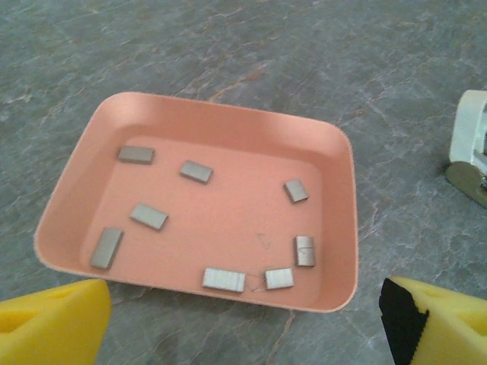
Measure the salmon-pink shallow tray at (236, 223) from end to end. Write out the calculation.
Real span ≈ 18.4 cm
Edge pixels: (60, 176), (356, 222)
Span in pixels = √((356 − 60)² + (222 − 176)²) = 300 px
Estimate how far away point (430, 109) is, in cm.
29.5
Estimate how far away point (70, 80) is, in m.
0.28
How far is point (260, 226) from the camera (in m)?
0.22
